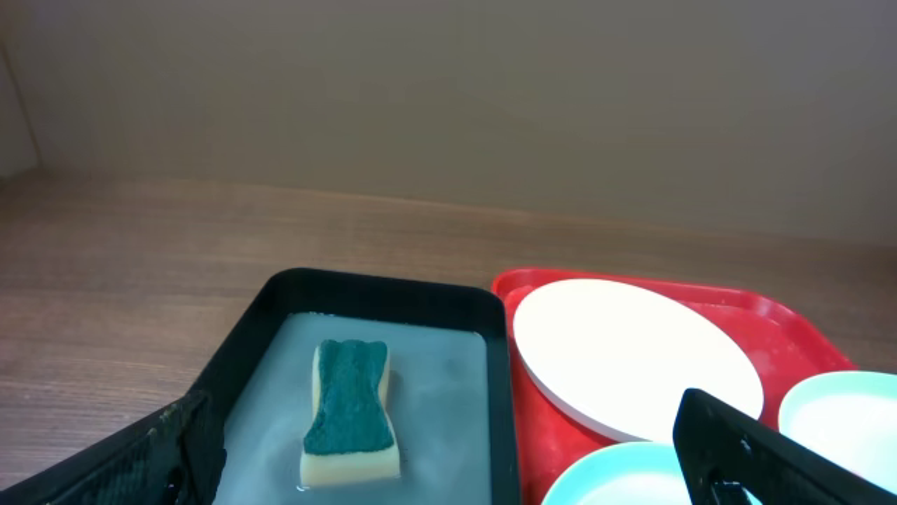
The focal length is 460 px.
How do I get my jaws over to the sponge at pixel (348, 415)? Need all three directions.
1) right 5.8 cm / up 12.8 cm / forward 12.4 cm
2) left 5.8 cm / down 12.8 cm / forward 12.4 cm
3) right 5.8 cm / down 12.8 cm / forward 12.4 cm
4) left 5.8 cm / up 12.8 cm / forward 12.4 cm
2)
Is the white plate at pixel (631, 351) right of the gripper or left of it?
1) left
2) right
2)
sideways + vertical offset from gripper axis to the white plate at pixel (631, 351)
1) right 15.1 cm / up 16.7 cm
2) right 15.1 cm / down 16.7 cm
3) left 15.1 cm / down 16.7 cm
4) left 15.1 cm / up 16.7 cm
2)
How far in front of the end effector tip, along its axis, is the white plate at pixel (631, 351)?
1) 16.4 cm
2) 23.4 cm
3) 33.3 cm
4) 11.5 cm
2)
